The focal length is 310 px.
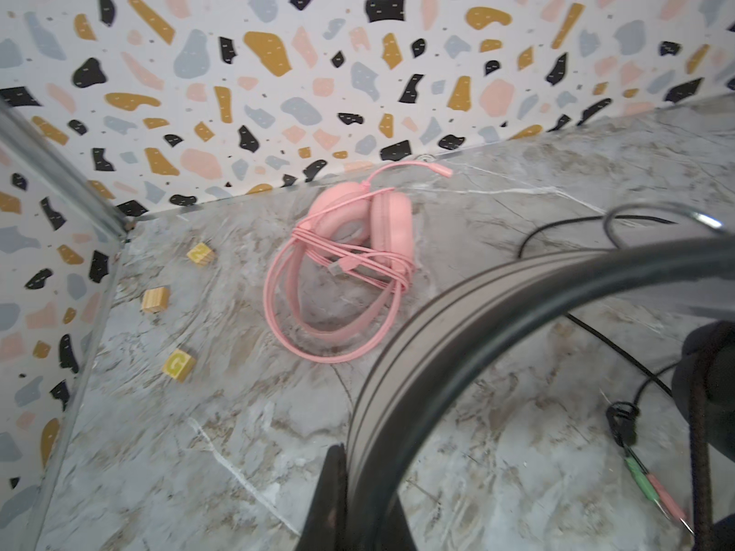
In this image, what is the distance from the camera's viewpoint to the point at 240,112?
1.554ft

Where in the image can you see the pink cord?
(289, 306)

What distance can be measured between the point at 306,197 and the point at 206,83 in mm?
198

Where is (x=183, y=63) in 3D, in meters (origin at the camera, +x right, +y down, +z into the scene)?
(-0.242, -0.260, 0.413)

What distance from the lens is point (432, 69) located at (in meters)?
0.474

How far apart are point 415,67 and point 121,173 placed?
497mm

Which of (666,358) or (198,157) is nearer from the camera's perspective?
(666,358)

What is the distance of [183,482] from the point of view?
32.2cm

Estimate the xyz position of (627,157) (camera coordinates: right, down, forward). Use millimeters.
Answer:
(404, -170, 499)

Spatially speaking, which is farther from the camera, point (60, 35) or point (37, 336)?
point (37, 336)

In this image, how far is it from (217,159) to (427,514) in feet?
1.818

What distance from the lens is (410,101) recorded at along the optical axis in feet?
1.651

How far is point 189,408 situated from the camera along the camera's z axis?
1.193 feet

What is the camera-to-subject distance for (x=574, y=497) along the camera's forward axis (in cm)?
28.2

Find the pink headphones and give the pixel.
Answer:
(370, 228)

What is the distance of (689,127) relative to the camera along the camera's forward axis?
1.695ft

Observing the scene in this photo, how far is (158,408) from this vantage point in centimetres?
36.8

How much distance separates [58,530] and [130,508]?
0.081 metres

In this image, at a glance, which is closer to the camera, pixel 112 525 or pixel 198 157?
pixel 112 525
